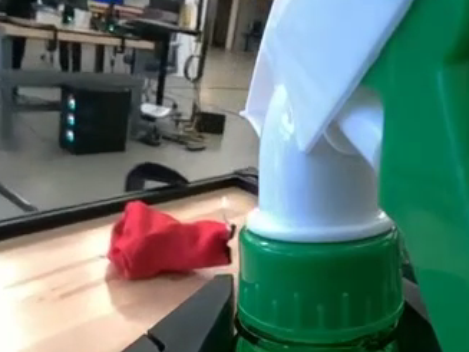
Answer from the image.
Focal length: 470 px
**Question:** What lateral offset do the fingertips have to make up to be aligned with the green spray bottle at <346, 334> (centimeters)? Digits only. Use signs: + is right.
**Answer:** 0.4

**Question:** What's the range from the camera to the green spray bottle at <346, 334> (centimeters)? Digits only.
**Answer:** 7.7

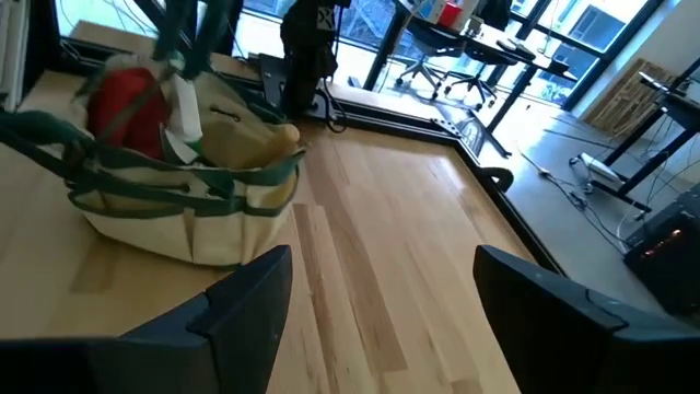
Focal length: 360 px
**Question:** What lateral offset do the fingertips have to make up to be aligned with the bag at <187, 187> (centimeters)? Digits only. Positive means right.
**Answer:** -14.1

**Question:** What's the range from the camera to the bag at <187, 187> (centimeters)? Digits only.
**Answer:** 27.0

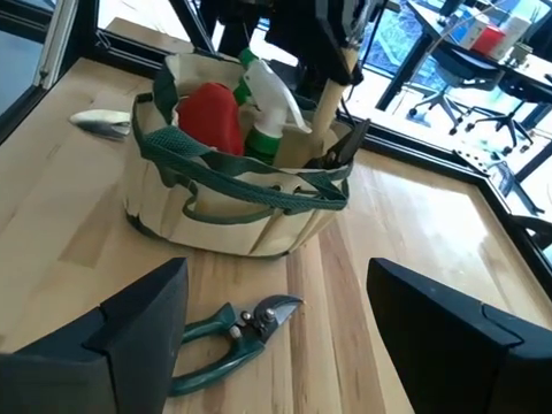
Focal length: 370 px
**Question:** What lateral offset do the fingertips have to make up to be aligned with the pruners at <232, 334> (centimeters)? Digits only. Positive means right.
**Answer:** -2.6

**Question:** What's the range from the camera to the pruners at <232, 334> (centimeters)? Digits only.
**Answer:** 30.9

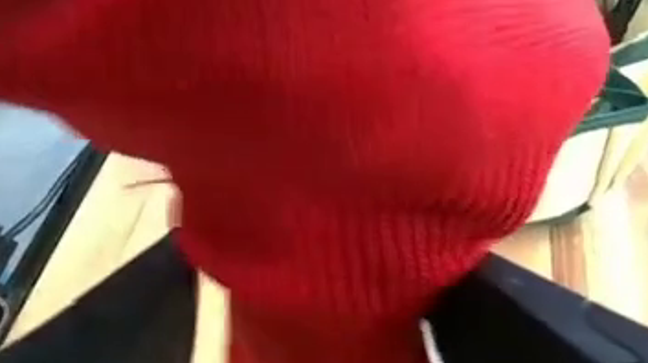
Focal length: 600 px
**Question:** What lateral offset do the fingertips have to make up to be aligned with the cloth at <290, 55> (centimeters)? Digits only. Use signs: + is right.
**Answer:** -0.8

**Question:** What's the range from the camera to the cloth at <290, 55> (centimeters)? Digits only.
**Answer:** 6.3

